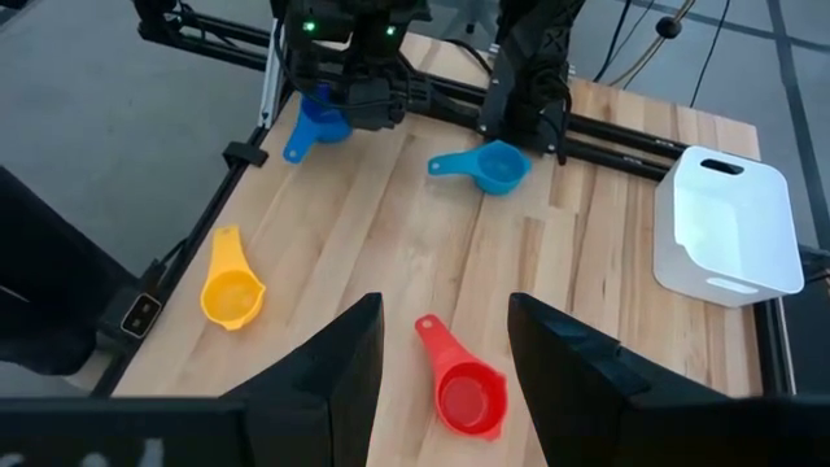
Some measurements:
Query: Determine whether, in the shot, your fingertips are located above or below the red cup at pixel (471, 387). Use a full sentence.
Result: In the shot, the fingertips are above the red cup at pixel (471, 387).
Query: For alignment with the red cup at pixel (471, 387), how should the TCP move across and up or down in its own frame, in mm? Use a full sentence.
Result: The in-plane displacement from the gripper axis to the red cup at pixel (471, 387) amounts to 57 millimetres to the right and 269 millimetres down.
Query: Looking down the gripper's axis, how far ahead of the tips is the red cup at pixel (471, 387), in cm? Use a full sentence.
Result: Only counting the approach direction, the red cup at pixel (471, 387) is forward of the fingertip plane by 28.6 centimetres.
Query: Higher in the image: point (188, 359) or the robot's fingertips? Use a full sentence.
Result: The robot's fingertips are higher in the image.
